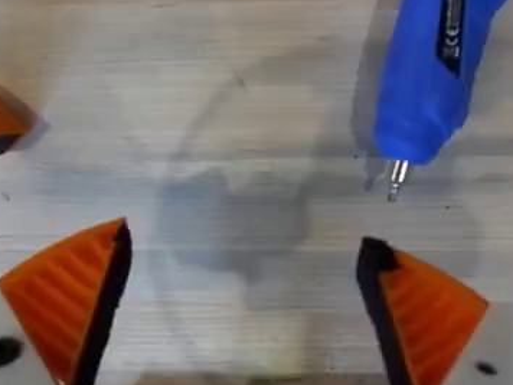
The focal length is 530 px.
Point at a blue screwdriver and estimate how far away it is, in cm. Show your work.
Position in the image: (434, 54)
Endpoints: (384, 67), (472, 85)
Apparent size = √((472 - 384)² + (85 - 67)²) = 90 px
Real size ≈ 4.4 cm
Distance from the camera = focal length × real size / apparent size = 530 × 4.4 / 90 = 25.9 cm
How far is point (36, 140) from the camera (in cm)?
31.9
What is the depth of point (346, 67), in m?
0.300
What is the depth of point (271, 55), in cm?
30.1
